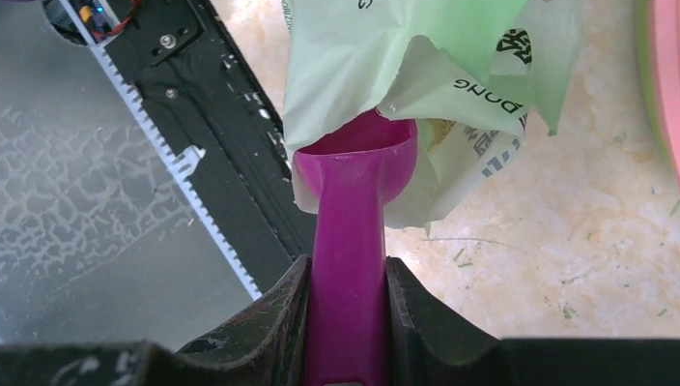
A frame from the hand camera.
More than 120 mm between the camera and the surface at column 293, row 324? No.
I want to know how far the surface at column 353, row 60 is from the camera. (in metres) Approximately 0.183 m.
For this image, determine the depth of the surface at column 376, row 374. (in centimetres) Approximately 10.0 cm.
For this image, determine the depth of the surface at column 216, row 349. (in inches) Approximately 2.7 in.
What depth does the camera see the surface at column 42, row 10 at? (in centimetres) Approximately 45.4 cm.
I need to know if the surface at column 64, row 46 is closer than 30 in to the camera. Yes.
